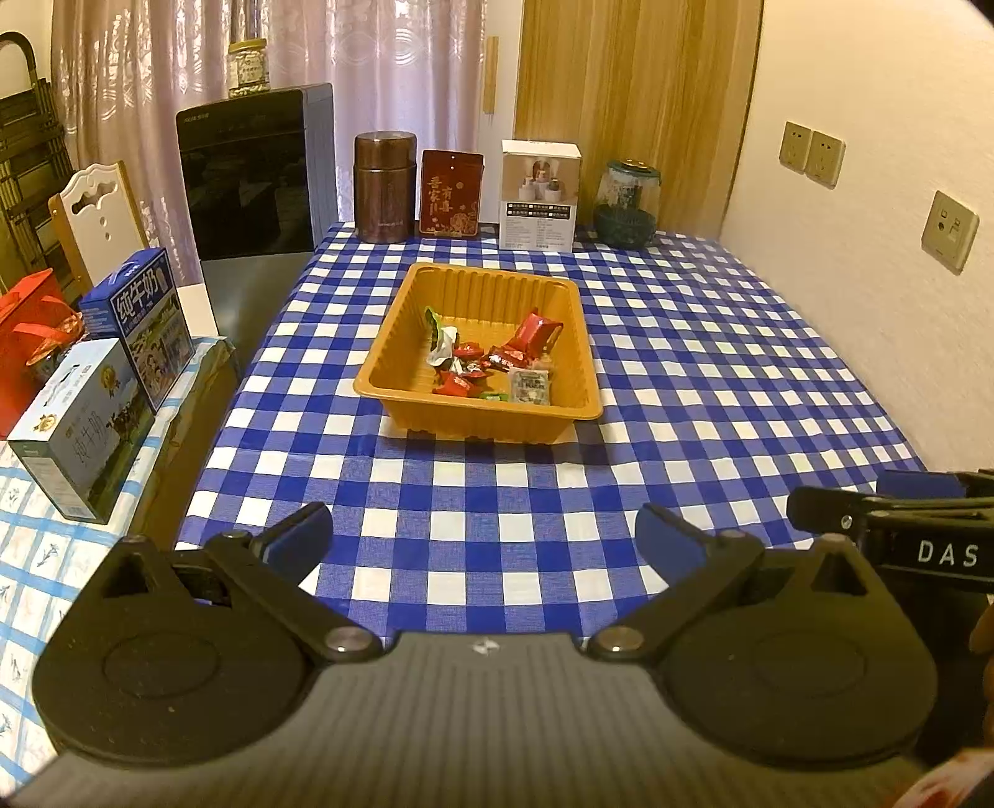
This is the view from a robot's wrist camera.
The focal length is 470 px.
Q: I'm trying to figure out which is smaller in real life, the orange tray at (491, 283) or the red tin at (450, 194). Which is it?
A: red tin
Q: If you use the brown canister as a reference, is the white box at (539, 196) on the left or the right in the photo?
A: right
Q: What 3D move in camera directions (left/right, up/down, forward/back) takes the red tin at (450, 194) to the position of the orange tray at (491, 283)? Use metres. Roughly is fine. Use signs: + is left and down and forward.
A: [-0.07, 0.21, -0.18]
